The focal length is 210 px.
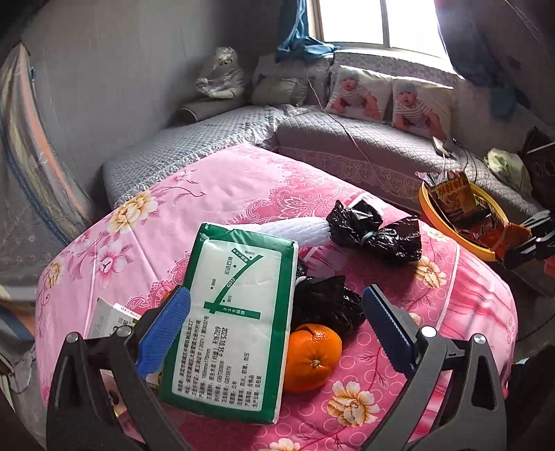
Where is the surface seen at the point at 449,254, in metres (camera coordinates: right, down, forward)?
(0.234, 0.039, 0.219)

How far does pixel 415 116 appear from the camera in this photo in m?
0.90

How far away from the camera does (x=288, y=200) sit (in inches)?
13.15

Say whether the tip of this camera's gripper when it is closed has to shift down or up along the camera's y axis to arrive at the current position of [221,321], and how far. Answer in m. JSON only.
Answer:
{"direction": "down", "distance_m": 0.030}

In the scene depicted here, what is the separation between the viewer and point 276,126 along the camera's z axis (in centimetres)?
114.1

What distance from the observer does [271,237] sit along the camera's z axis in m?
0.18

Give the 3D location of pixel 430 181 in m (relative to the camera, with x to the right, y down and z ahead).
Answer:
(0.358, -0.104, 0.398)

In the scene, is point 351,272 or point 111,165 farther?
point 111,165

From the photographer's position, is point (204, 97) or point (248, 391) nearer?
point (248, 391)

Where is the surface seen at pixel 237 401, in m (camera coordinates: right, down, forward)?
(-0.027, 0.119, 0.106)

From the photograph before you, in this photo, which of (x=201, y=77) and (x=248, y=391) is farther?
(x=201, y=77)

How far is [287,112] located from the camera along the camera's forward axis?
1.26m

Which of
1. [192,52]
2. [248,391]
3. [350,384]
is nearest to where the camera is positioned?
[248,391]

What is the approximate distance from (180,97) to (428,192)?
1914 mm

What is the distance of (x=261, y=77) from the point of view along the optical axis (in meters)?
1.60

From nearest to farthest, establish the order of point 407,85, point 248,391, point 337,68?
1. point 248,391
2. point 407,85
3. point 337,68

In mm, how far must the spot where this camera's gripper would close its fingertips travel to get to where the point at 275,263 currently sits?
34

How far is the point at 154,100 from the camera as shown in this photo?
1.31m

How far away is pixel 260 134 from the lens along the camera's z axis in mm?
1091

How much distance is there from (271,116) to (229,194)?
3.337 feet

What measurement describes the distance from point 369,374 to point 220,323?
0.472 feet

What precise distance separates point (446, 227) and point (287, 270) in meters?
0.33

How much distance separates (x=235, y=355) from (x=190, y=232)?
0.23 metres

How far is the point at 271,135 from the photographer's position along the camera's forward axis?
1127mm

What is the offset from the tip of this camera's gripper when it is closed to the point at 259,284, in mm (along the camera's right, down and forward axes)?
(-13, 8, 21)

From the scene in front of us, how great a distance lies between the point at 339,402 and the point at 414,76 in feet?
5.26

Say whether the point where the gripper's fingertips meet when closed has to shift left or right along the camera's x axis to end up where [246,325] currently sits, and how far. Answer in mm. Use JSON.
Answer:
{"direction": "left", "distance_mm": 21}
